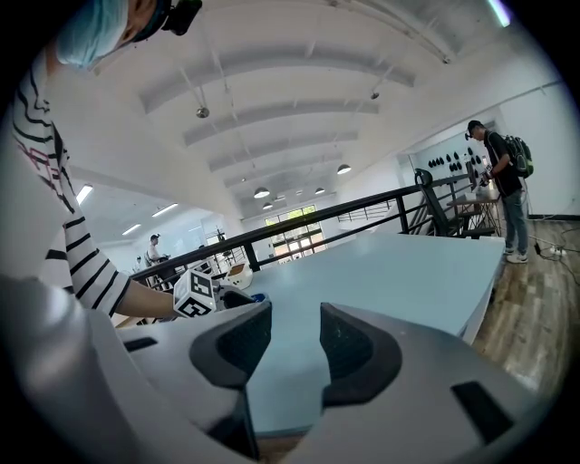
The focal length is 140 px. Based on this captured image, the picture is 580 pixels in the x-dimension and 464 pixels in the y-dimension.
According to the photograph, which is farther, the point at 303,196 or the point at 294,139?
the point at 303,196

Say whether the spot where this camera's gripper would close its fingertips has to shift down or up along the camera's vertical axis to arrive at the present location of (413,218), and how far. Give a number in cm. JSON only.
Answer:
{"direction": "up", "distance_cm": 41.7}

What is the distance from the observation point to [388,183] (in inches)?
169.72

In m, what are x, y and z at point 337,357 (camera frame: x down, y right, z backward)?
(0.090, 0.033, -0.076)

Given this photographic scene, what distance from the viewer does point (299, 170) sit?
568.2 cm

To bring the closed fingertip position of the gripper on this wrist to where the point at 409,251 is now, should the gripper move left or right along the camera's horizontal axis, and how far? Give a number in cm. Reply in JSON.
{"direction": "right", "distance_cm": 49.2}

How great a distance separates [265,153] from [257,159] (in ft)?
1.367

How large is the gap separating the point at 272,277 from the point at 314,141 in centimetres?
519.7

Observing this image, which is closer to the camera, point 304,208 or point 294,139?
point 294,139

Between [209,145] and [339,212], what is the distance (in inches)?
160.19

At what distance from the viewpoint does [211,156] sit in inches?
139.00

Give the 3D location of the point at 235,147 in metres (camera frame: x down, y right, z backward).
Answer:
(-2.627, -1.721, -3.611)

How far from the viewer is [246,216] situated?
21.987ft

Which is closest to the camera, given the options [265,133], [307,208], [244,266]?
[244,266]

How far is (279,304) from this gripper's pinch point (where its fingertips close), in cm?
36.8

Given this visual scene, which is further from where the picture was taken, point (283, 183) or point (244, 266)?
point (283, 183)

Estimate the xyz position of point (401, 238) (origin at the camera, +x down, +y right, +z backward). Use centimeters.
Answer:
(3.1, 60.1, -63.7)

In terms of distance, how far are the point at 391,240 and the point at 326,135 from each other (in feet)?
17.173

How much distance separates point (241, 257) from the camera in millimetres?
5616

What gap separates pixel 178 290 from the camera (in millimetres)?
222

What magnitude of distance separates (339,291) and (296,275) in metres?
0.270

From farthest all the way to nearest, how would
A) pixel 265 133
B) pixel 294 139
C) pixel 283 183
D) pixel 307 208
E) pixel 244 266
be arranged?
pixel 307 208
pixel 283 183
pixel 294 139
pixel 265 133
pixel 244 266

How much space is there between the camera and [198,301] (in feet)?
0.695

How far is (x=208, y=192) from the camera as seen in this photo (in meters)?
3.881

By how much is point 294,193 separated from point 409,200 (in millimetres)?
4844

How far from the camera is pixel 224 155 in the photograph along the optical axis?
3.755 metres

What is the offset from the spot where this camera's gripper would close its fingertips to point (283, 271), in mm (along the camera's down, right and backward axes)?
(161, -40, -645)
